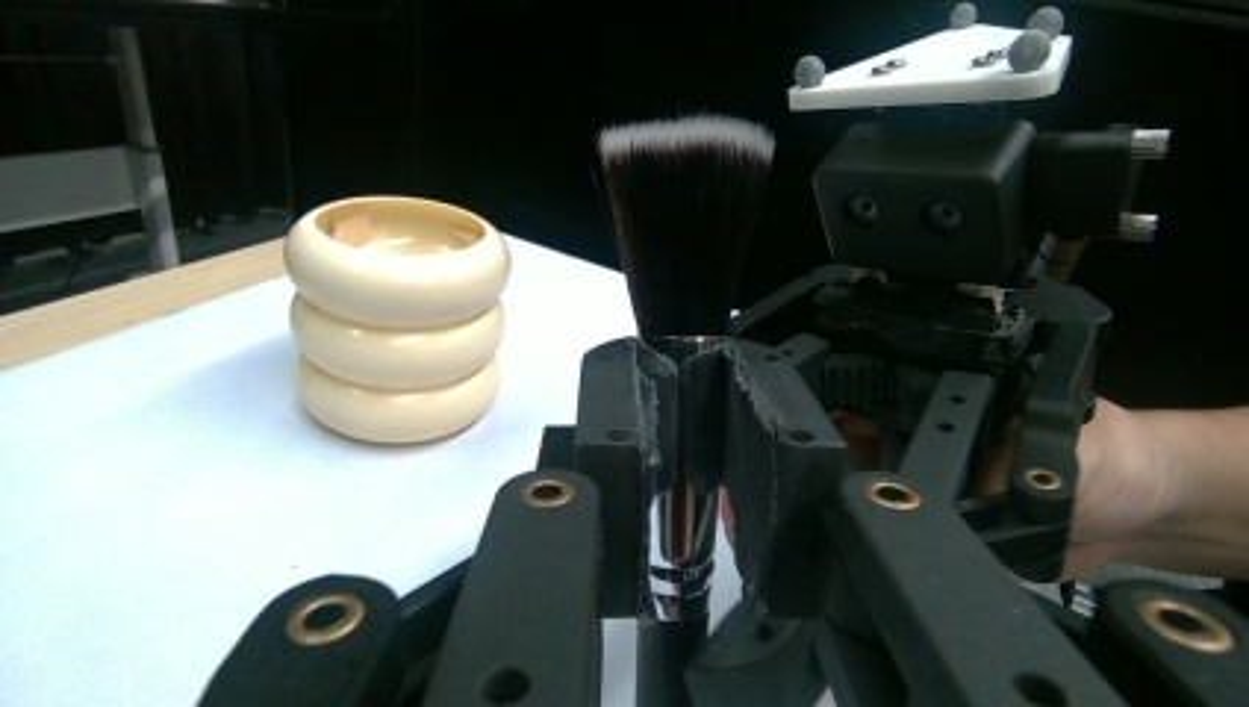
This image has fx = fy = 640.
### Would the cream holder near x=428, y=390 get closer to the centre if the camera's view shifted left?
Yes

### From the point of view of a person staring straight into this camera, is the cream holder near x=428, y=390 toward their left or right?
Right

